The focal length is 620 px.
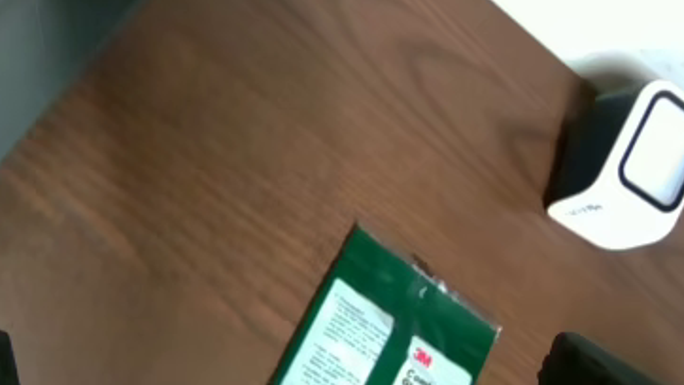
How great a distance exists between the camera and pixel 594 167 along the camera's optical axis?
0.502m

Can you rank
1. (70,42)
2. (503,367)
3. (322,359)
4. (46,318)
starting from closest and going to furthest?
(70,42) < (46,318) < (322,359) < (503,367)

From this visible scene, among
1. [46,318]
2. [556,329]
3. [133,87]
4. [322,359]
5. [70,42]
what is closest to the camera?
[70,42]

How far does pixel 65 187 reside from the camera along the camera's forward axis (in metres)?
0.346

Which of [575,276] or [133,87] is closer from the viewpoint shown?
[133,87]

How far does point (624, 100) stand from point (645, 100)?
0.018m

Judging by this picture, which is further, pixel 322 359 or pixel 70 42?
pixel 322 359

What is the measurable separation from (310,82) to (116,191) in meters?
0.160

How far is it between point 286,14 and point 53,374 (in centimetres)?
28.1

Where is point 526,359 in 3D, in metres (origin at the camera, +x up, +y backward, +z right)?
(-0.129, -0.504, 0.141)

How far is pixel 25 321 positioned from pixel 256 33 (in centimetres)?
23.7

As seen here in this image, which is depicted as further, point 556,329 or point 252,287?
point 556,329

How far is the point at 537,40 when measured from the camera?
56.8cm

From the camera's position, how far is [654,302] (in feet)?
1.942

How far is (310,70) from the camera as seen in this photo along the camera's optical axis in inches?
17.43

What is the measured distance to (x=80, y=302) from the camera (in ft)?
1.125

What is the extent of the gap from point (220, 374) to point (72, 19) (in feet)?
1.016

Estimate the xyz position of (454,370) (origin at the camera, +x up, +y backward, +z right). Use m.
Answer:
(-0.126, -0.456, 0.078)

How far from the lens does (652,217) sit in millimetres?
513

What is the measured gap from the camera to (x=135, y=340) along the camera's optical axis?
0.356m

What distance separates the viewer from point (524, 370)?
502 mm

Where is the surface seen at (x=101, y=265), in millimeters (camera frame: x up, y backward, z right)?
(-43, -351, -142)

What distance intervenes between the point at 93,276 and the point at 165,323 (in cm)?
5.1
